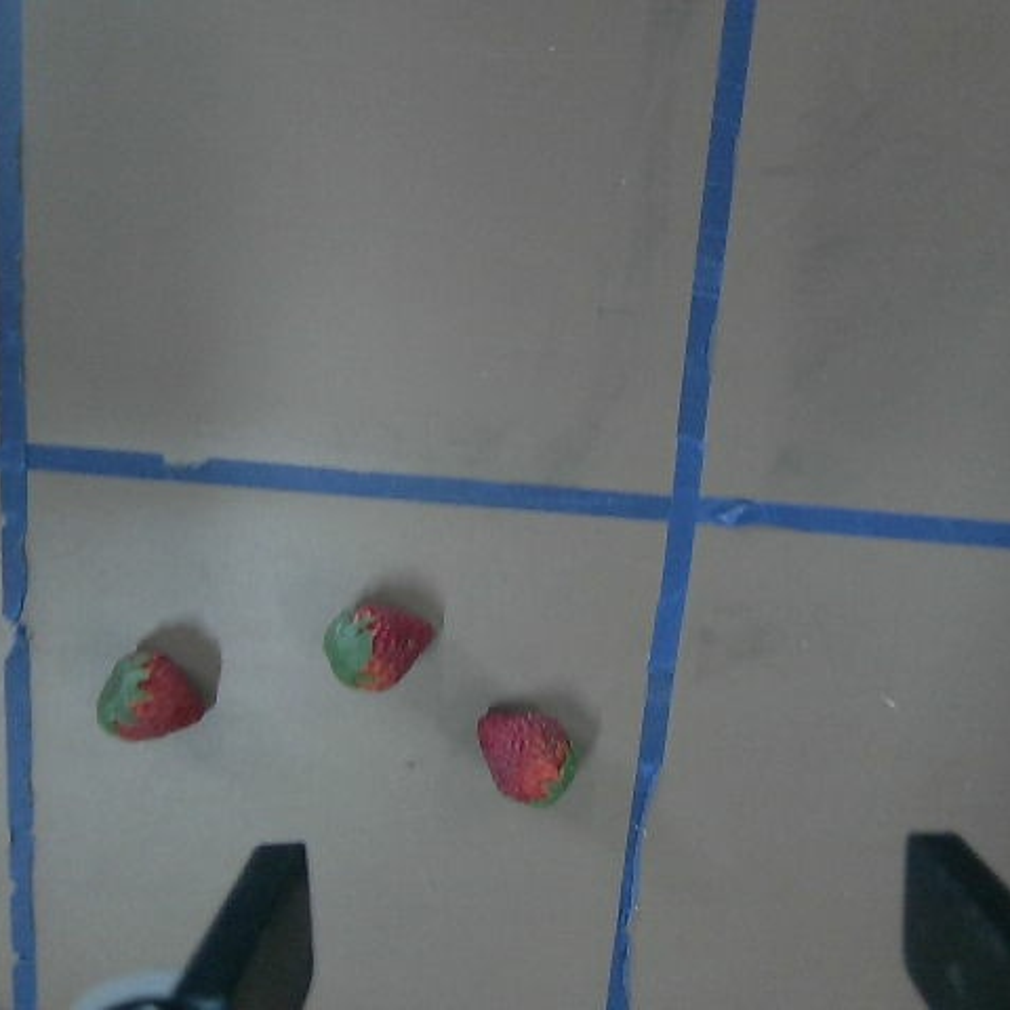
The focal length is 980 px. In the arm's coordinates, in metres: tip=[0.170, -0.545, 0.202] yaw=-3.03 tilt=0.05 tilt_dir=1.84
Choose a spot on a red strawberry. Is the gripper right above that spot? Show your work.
Red strawberry: at (371, 642)
Where the gripper would land: (560, 580)
Offset right in the image ≈ -0.066 m
Offset up in the image ≈ -0.014 m
Image right, in the arm's axes = (cos(yaw), sin(yaw)) = (cos(-3.03), sin(-3.03)) = (-0.994, -0.111)
Image up, in the arm's axes = (-sin(yaw), cos(yaw)) = (0.111, -0.994)
Move = offset right × image right + offset up × image up = -0.066 × (-0.994, -0.111) + (-0.014) × (0.111, -0.994) = (0.064, 0.021) m
Goal = tip + move = (0.170, -0.545) + (0.064, 0.021) = (0.234, -0.524) m
Distance to move = √(0.064² + 0.021²) = 0.067 m
Lined up (within 0.02 m)? 0.067 ≥ 0.02, so no
